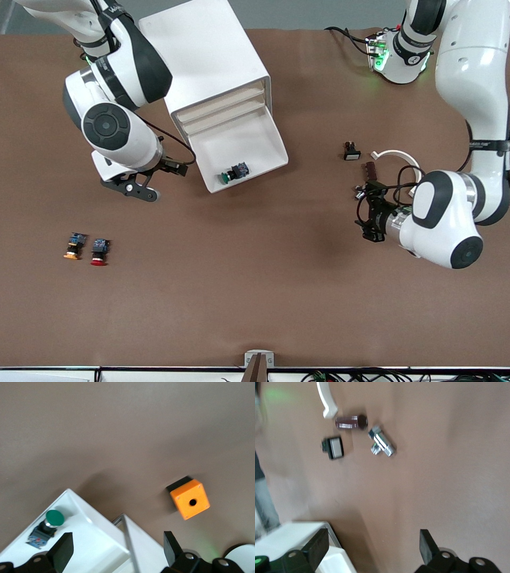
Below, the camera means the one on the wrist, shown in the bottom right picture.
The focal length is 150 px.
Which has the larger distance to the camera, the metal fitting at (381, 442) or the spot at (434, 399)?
the metal fitting at (381, 442)
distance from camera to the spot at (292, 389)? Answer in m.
about 0.384 metres
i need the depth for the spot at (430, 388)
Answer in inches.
about 8.7 inches
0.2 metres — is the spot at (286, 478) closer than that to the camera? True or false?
false
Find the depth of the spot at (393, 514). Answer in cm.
about 35.3 centimetres
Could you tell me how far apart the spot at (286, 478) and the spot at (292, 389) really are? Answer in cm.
about 33.6 centimetres
